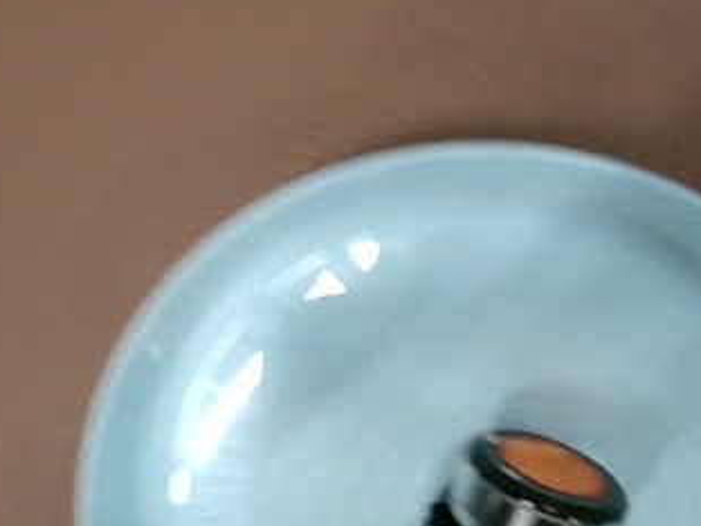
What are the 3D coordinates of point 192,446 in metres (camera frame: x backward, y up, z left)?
(-0.207, -0.044, 0.038)

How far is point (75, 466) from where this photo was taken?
22.5 cm

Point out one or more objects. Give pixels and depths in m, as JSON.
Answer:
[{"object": "light blue plate", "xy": [279, 414], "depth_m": 0.202}]

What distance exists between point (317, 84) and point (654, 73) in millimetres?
72

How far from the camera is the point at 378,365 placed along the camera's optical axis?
196 millimetres

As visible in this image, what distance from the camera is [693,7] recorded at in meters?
0.181

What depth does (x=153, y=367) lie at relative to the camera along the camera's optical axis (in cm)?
20.3

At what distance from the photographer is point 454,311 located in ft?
0.625

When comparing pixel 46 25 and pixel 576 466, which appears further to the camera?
pixel 46 25

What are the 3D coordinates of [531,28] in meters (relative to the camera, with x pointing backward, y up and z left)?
(-0.187, 0.050, -0.038)

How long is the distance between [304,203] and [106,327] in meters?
0.066

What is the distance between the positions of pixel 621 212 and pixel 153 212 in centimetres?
10.7

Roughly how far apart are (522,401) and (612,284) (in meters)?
0.032

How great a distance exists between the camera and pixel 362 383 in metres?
0.198

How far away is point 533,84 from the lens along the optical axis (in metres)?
0.189

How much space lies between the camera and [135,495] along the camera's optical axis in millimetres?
210
